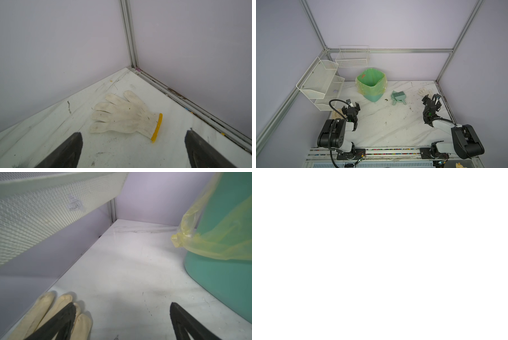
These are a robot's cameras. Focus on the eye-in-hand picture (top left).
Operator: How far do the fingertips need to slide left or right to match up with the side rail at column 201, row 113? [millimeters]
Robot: right by 185 millimeters
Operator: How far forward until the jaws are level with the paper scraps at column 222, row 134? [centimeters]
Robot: 9.8 centimeters
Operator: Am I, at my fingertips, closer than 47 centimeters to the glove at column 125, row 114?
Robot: yes
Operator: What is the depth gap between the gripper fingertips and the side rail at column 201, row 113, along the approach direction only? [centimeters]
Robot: 15.3 centimeters
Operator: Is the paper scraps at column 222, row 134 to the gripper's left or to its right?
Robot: right
